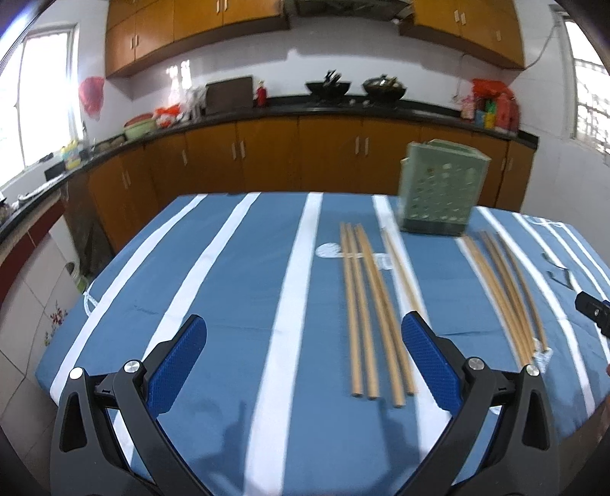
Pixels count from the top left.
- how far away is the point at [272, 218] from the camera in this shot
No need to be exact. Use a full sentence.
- The estimated depth of the point at [272, 218] from the camera is 16 in.
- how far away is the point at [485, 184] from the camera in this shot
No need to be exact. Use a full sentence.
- The estimated depth of the point at [485, 184] from the camera is 53 in.
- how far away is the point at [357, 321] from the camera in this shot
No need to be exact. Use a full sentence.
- The estimated depth of the point at [357, 321] from the camera is 9 in.
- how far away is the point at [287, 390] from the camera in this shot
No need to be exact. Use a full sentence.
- The estimated depth of the point at [287, 390] from the camera is 7 in.
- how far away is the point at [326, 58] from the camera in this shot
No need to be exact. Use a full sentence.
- The estimated depth of the point at [326, 58] from the camera is 55 in.
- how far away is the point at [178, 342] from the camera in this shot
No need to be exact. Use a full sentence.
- The estimated depth of the point at [178, 342] from the camera is 3 in.
